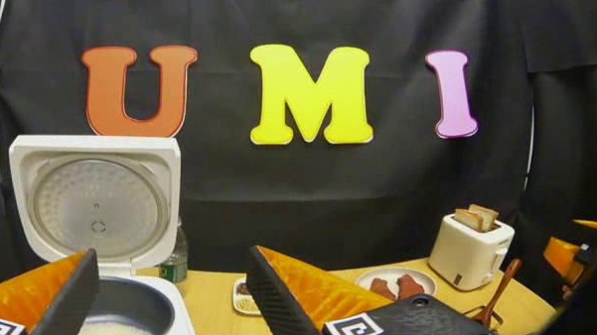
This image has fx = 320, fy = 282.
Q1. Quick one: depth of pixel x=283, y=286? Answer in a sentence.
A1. Pixel x=283, y=286 sits about 4.8 inches away.

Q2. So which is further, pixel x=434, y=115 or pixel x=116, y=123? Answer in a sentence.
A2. Pixel x=434, y=115 is more distant.

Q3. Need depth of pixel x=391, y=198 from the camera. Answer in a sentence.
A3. It's about 34.2 inches away.

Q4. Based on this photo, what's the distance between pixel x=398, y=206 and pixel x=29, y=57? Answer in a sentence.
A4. I'd say 44.6 inches.

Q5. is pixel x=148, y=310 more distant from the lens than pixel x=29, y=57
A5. No

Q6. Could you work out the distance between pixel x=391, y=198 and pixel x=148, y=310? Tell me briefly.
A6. Close to 26.8 inches.

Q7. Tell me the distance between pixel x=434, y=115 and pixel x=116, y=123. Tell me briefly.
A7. Approximately 34.1 inches.

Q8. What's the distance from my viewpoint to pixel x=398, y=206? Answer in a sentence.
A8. I'd say 34.5 inches.

